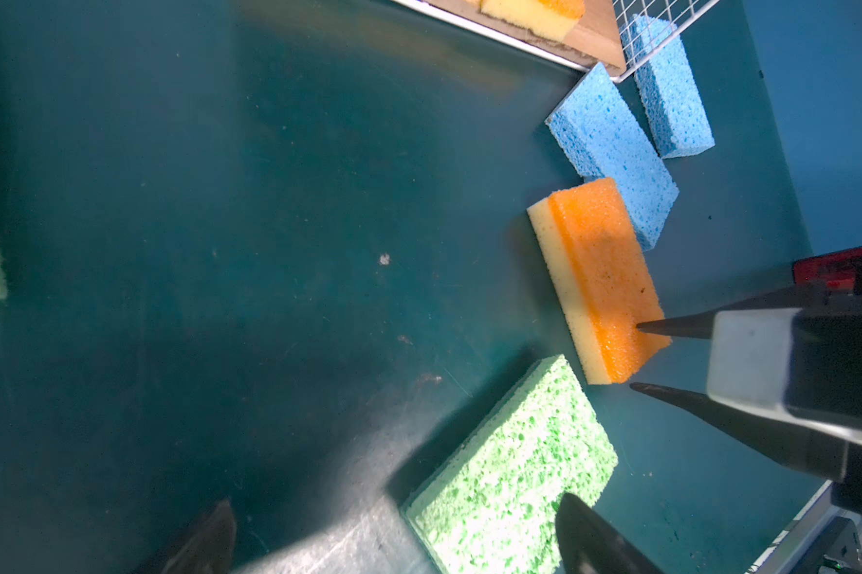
How far should you strafe to line up with the green sponge located at (509, 480), in centimeters? Leave out the unit. Count right as positive.
=> 5.4
How far must the jaws travel forward to reach the level of the green sponge located at (509, 480), in centimeters? Leave out the unit.
=> 4.2
